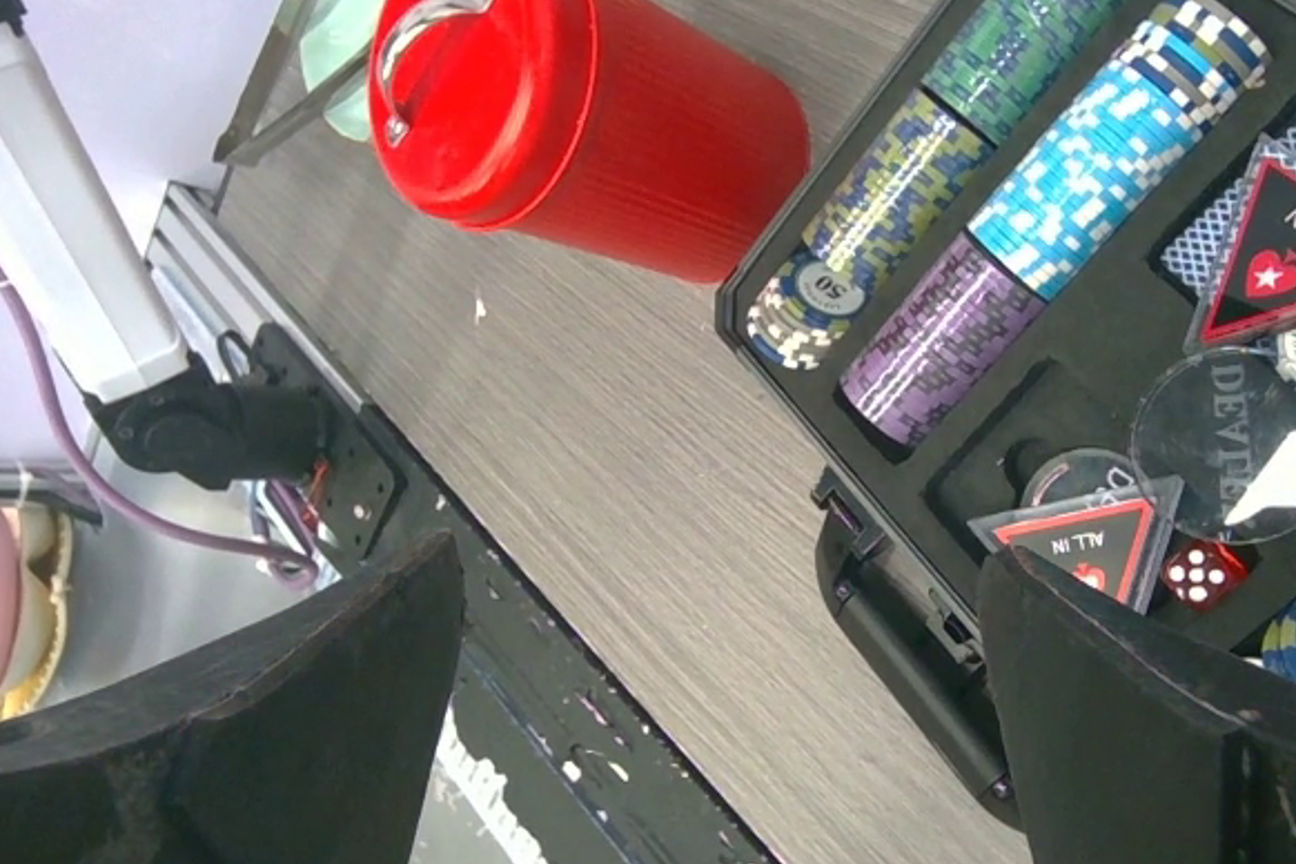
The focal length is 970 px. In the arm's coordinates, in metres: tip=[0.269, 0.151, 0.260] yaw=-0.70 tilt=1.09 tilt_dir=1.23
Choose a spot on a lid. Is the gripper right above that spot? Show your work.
Lid: pixel (482, 67)
Spot straight below the gripper: (1111, 552)
Error right in the image ≈ -0.159 m
Error up in the image ≈ 0.165 m
Image right, in the arm's axes = (cos(yaw), sin(yaw)) = (cos(-0.70), sin(-0.70)) = (0.765, -0.644)
Image up, in the arm's axes = (-sin(yaw), cos(yaw)) = (0.644, 0.765)
Move = error right · image right + error up · image up = -0.159 · (0.765, -0.644) + 0.165 · (0.644, 0.765) = (-0.015, 0.229) m
Goal = tip + move = (0.269, 0.151) + (-0.015, 0.229) = (0.254, 0.380) m
Length of the move = √((-0.015)² + 0.229²) = 0.229 m
Lined up (within 0.02 m)? 0.229 ≥ 0.02, so no
